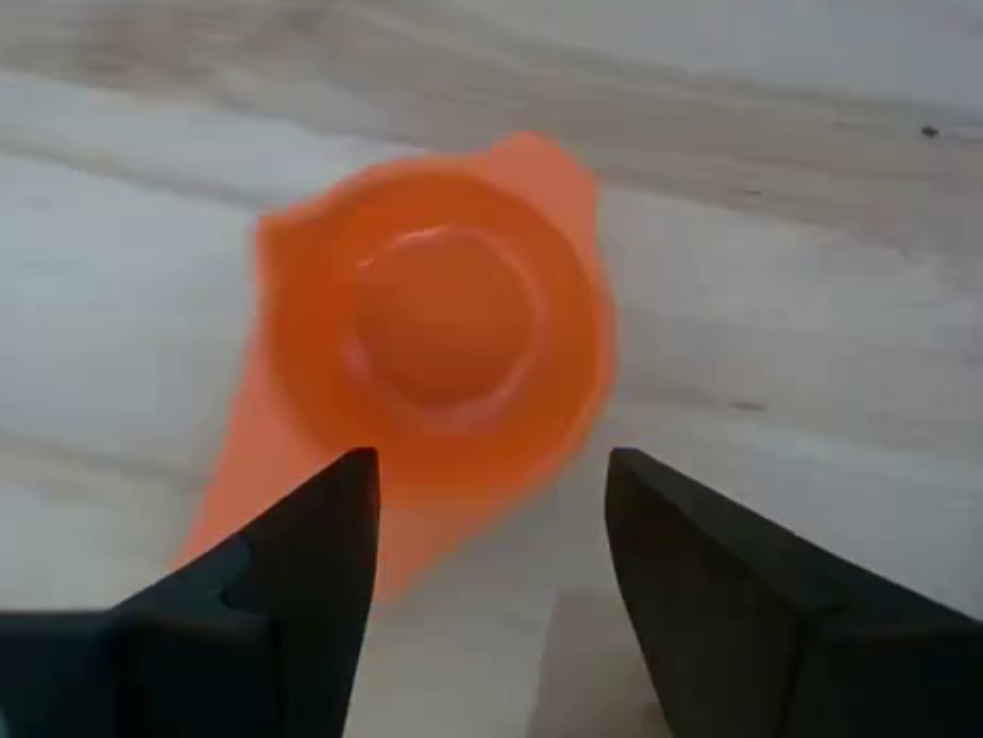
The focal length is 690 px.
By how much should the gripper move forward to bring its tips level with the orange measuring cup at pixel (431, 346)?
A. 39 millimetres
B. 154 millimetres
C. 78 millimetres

A

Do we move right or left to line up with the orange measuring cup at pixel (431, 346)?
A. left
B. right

A

